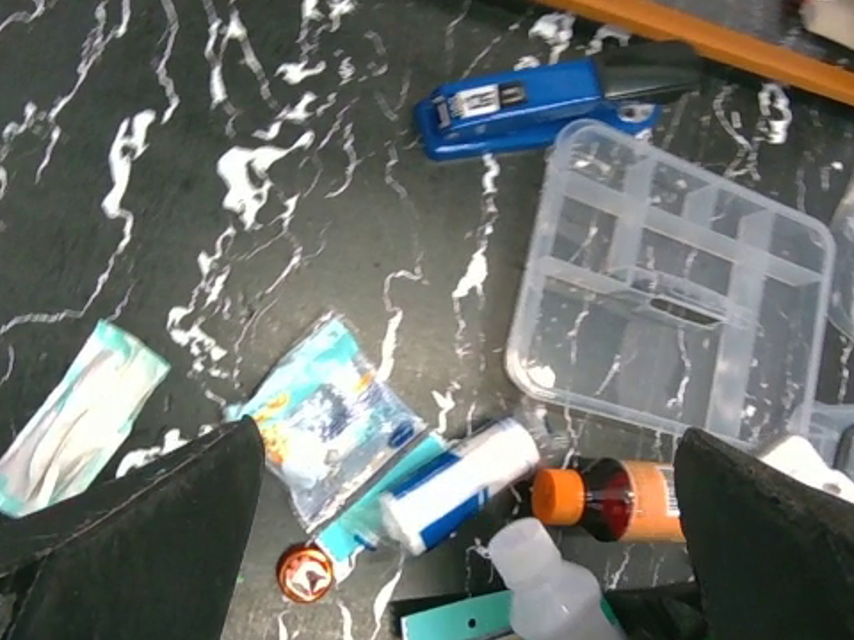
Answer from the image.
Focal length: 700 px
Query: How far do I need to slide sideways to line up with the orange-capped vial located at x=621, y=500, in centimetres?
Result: 7.7 centimeters to the right
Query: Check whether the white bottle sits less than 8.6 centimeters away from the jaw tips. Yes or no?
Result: no
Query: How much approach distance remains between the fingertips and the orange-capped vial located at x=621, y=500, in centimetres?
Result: 9.0 centimeters
